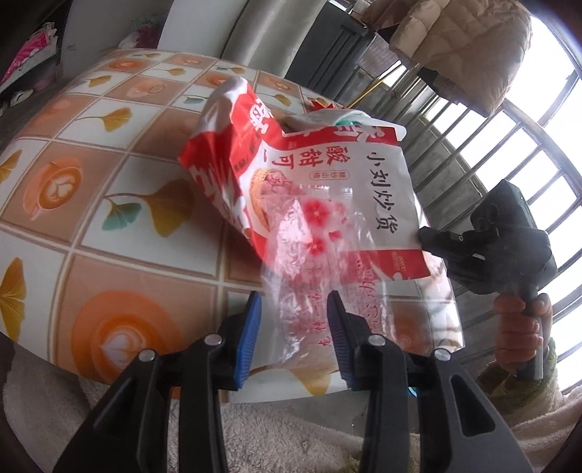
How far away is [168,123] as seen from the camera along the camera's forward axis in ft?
0.59

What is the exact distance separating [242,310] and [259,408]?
0.189 feet

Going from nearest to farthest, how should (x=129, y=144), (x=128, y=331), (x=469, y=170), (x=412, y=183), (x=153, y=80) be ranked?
1. (x=128, y=331)
2. (x=129, y=144)
3. (x=153, y=80)
4. (x=469, y=170)
5. (x=412, y=183)

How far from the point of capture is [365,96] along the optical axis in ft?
4.49

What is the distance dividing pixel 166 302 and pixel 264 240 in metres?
0.07

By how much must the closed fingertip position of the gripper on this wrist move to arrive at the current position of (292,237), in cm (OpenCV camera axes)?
(0.1, -3.9, 0.8)

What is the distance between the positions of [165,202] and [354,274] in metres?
0.14

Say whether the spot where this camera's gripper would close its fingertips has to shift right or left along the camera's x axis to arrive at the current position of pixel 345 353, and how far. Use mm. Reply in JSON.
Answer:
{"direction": "right", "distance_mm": 21}

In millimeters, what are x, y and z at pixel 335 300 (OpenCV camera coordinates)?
(22, 27, 106)

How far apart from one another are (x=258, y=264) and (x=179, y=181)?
0.290 feet

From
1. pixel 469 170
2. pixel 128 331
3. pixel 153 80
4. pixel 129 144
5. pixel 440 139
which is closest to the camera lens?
pixel 128 331

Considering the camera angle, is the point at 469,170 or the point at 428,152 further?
the point at 428,152

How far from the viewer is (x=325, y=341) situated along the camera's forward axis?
123 mm

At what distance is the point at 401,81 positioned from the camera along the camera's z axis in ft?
3.93

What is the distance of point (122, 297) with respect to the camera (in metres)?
0.09

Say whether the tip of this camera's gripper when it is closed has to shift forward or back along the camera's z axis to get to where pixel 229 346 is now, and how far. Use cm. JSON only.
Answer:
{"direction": "back", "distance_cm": 5.6}

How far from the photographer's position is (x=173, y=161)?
15.7 centimetres

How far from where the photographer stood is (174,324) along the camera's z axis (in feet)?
0.33

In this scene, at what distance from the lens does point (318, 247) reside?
141 mm

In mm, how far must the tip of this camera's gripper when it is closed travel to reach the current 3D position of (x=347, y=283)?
39

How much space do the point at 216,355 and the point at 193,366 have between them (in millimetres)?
10

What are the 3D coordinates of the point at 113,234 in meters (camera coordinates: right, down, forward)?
(-0.109, -0.006, 0.105)

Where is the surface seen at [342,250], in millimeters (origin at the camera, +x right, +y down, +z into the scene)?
(34, 4, 145)

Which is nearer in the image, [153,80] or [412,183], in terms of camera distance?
[153,80]

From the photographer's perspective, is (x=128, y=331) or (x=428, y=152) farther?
(x=428, y=152)

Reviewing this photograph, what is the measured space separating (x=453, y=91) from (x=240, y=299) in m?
1.14

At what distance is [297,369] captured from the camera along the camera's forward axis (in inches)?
4.61
